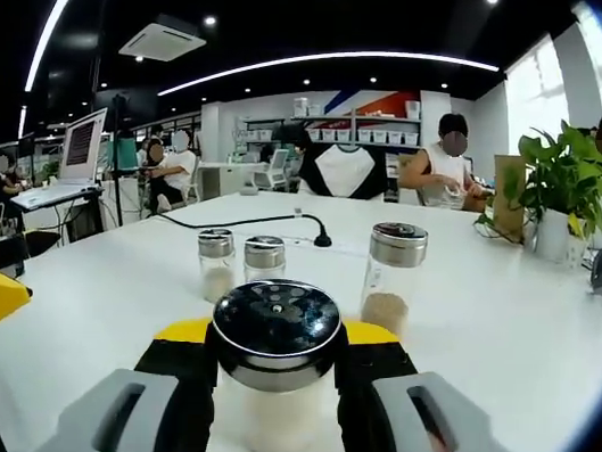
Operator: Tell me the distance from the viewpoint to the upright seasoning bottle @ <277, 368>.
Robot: 7.6 cm
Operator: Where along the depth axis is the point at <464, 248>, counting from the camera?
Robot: 48.0 cm
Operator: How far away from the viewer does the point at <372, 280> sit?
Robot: 21.2 cm
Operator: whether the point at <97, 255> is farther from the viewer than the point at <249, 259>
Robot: Yep
